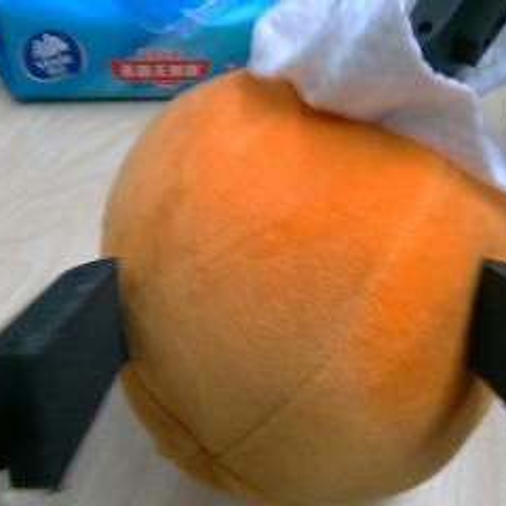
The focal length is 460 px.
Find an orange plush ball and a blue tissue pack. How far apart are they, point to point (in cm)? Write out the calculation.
Orange plush ball: at (302, 235), depth: about 7.8 cm
Blue tissue pack: at (72, 49), depth: about 26.4 cm
Gap across the image: about 16.2 cm
Depth gap = 26.4 - 7.8 = 18.6 cm
Total distance = sqrt(gap across the image^2 + depth gap^2) = sqrt(16.2^2 + 18.6^2) = 24.7 cm
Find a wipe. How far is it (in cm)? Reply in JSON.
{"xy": [332, 45], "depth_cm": 9.3}
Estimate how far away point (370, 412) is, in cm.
7.8
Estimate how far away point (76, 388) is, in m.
0.071
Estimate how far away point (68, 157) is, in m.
0.253
